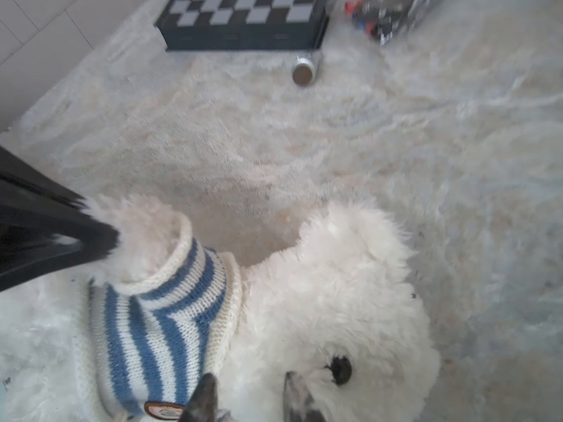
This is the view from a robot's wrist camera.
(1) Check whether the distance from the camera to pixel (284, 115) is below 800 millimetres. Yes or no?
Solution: Yes.
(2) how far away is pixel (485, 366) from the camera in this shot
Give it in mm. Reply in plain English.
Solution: Measured from the camera, pixel (485, 366) is 205 millimetres away.
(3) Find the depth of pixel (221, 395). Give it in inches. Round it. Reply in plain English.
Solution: The depth of pixel (221, 395) is 5 inches.
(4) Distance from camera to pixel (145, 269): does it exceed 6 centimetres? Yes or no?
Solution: Yes.
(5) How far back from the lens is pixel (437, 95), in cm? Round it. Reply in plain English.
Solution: The range from the camera to pixel (437, 95) is 32 centimetres.
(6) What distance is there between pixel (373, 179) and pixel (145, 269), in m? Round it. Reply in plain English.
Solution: The distance from pixel (373, 179) to pixel (145, 269) is 0.23 metres.
